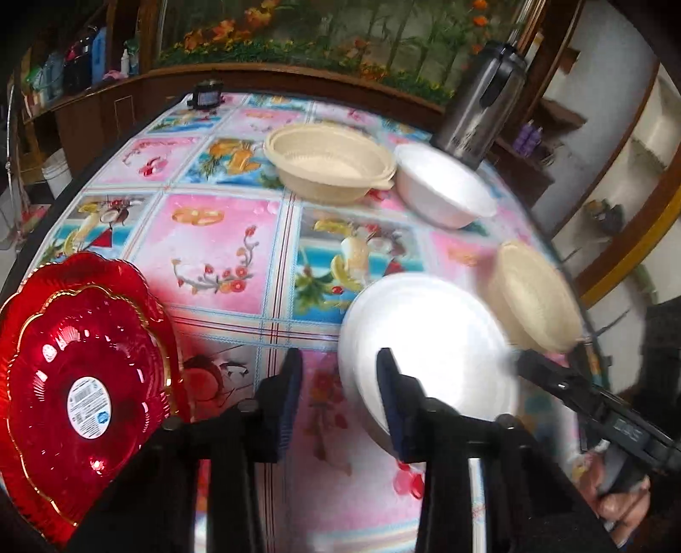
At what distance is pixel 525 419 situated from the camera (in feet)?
0.588

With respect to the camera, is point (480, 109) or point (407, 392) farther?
point (480, 109)

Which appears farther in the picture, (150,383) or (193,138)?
(193,138)

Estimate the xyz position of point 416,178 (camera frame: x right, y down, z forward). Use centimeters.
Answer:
(8.1, -11.4, 24.9)

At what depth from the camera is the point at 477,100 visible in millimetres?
353

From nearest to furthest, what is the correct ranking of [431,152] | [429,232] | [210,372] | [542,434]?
[210,372] → [542,434] → [429,232] → [431,152]

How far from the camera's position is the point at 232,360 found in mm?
156

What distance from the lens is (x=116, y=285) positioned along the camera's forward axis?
122 millimetres

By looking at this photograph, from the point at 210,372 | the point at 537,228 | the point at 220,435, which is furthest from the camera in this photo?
the point at 537,228

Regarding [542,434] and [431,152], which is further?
[431,152]

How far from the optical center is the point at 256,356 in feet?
0.533

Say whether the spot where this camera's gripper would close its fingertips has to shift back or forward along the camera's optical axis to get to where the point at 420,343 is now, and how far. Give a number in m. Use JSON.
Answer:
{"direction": "forward", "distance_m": 0.044}

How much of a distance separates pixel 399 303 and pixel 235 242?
0.473ft

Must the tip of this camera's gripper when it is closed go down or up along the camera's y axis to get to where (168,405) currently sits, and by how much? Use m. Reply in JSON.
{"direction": "down", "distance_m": 0.027}

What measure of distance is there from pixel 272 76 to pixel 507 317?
1.246 meters

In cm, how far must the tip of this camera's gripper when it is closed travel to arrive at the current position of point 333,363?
4.7

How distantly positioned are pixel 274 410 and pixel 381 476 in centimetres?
10.9

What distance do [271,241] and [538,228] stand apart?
1.750 ft

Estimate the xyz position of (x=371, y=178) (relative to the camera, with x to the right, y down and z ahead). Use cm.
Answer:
(3.0, -10.4, 23.4)

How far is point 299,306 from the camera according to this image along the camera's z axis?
19.2 centimetres

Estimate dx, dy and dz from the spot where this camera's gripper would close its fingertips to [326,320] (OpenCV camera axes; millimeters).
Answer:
(-10, -10, 61)

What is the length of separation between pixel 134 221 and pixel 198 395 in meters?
0.184

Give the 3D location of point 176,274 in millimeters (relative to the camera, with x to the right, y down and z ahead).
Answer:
(-130, -10, 179)

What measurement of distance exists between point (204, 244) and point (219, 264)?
27 millimetres

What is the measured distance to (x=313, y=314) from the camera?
0.192 metres

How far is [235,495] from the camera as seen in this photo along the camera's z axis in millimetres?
43

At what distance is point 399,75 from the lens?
0.945m
